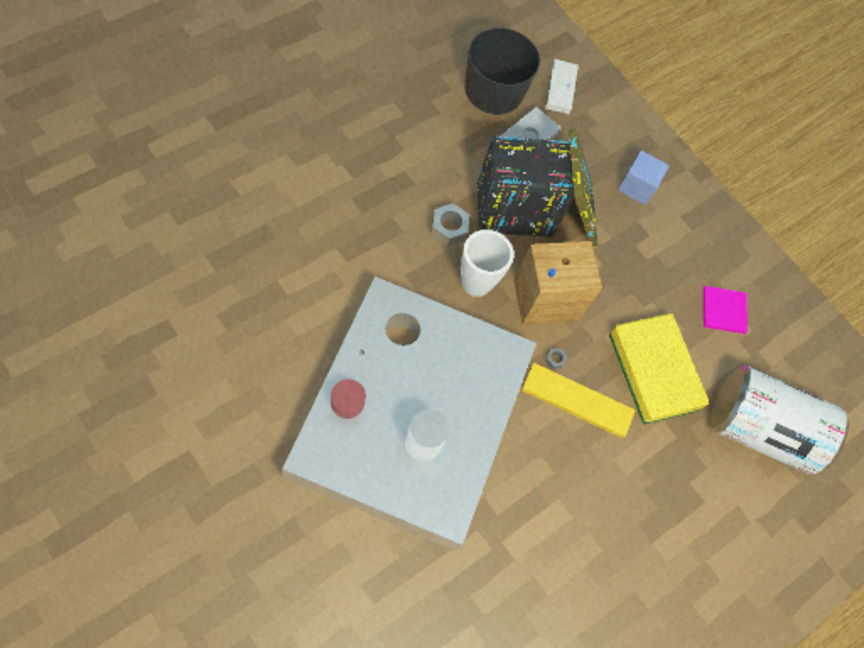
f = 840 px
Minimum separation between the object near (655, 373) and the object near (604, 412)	0.005 meters
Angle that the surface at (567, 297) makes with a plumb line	1 degree
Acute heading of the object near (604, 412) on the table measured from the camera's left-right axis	24 degrees
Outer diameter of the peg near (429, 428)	0.035 meters
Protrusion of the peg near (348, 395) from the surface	0.019 meters
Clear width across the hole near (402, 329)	0.036 meters
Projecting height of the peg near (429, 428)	0.046 meters
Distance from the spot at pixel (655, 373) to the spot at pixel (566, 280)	0.139 meters
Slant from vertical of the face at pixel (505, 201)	0 degrees
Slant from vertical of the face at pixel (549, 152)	90 degrees
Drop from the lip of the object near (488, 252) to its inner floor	0.068 meters
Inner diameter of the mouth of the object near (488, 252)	0.044 meters
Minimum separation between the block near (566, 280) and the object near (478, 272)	0.016 meters
